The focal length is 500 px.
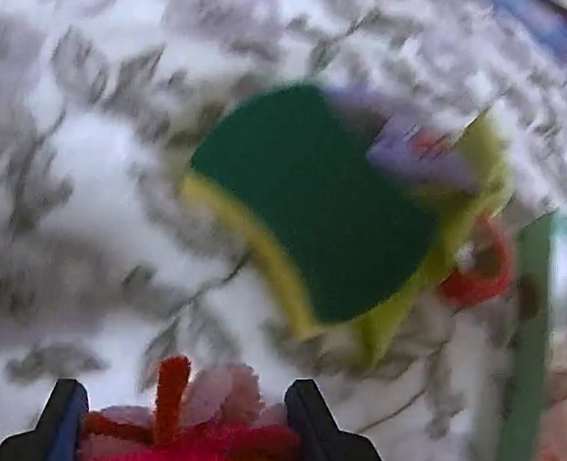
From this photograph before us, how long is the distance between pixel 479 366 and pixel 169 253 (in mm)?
174

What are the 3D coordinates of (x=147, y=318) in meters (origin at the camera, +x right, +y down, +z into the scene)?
(-0.053, 0.034, 0.187)

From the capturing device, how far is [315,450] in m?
0.095

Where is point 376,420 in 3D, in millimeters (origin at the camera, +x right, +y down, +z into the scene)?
(45, 84, 212)

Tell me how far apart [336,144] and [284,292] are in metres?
0.067

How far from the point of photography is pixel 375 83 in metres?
0.304

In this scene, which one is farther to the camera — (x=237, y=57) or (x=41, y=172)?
(x=237, y=57)

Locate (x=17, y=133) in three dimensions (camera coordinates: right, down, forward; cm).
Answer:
(-11.5, -4.5, 19.4)

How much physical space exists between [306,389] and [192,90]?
175mm

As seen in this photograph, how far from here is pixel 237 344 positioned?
0.199 meters

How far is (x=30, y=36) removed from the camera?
218 millimetres

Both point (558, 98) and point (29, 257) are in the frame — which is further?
point (558, 98)

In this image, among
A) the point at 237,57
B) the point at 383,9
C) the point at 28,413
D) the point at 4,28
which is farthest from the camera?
the point at 383,9

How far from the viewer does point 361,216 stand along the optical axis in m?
0.203

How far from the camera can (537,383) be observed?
0.232m

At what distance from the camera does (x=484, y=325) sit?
0.263 m

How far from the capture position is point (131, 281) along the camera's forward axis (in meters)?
0.191

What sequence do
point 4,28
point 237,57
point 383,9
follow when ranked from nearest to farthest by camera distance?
point 4,28 < point 237,57 < point 383,9

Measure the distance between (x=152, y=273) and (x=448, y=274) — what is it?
0.486ft

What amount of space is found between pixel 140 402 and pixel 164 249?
2.51 inches

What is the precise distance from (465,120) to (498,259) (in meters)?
0.110

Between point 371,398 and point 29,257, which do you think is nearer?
point 29,257

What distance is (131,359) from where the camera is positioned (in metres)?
0.178
